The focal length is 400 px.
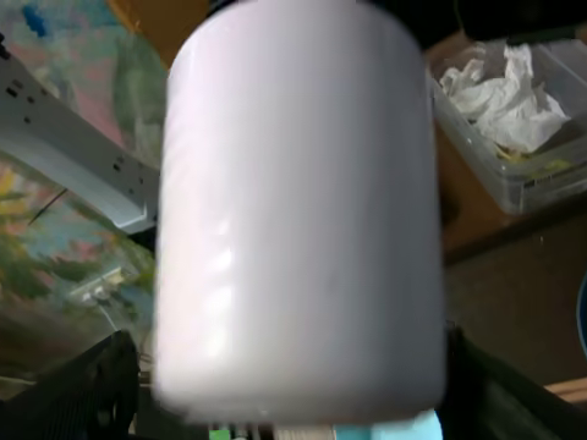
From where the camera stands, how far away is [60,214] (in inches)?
46.75

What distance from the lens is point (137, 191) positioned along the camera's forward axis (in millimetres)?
400

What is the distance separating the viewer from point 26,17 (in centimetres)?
77.3

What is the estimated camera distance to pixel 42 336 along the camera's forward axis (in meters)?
1.59

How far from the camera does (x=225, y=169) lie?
76mm

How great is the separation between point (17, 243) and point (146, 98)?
2.307ft

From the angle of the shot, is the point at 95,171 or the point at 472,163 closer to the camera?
the point at 95,171

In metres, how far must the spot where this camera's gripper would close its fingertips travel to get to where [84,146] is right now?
0.34

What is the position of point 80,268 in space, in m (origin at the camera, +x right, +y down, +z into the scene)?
(-0.761, 0.173, 1.374)

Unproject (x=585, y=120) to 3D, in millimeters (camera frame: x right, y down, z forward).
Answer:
(303, -104, 425)

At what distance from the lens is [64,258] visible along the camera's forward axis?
1.32 metres

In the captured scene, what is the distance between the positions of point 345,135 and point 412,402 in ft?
0.16

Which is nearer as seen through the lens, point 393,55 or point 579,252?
point 393,55

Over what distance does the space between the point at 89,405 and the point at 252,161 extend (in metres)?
0.05

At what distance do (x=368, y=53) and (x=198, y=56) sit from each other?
37mm

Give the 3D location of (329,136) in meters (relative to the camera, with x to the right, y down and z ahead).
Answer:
(0.007, -0.016, 0.075)

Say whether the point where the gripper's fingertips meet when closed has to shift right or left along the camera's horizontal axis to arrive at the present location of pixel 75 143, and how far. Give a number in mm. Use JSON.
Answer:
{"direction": "left", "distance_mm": 193}

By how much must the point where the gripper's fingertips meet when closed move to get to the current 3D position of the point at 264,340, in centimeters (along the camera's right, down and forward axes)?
(0.0, -1.4, -2.9)

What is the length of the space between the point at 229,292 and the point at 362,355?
0.98 inches

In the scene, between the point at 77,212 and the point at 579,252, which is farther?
the point at 77,212

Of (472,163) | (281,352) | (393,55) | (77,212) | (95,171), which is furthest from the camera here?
(77,212)

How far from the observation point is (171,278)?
0.254ft

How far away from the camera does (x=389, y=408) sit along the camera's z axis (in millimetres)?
68

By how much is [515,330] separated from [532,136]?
0.21 meters

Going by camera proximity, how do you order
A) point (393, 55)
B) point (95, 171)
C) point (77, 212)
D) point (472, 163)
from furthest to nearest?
point (77, 212) → point (472, 163) → point (95, 171) → point (393, 55)

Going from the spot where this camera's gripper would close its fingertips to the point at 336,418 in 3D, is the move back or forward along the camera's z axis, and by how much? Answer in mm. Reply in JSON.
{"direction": "back", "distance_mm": 28}

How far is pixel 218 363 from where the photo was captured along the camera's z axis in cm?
6.6
